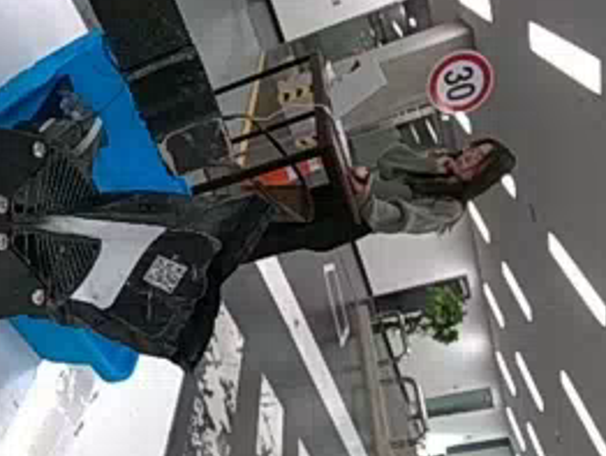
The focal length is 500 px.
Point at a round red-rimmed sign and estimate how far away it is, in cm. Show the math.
Position in the image: (463, 77)
Opposite edges: (429, 82), (493, 82)
Size in pixels = 493 - 429 = 64 px
Physical size ≈ 43.5 cm
Distance from the camera = focal length * physical size / size in pixels = 500 * 43.5 / 64 = 339.8 cm
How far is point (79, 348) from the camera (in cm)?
39.3
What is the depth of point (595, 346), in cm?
451.6
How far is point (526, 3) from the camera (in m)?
4.062
